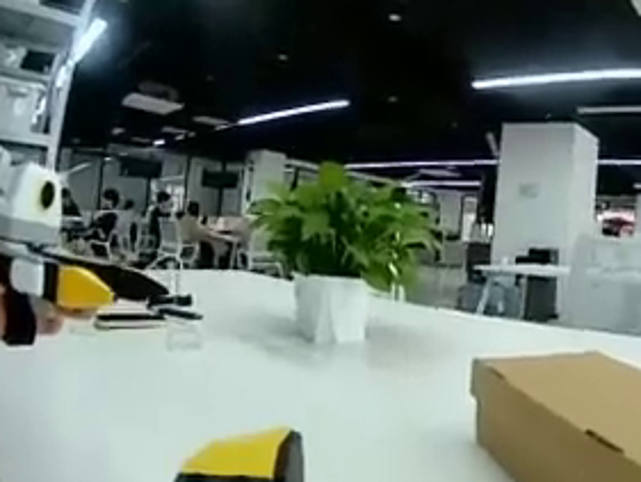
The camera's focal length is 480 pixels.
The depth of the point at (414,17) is 3.3 m.
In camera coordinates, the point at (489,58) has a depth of 3.8 m.
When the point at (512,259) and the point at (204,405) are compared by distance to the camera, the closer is the point at (204,405).
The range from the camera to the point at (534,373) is 0.4 m.
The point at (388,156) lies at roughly 5.7 m from the camera.
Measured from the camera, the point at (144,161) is 6.2 m away.
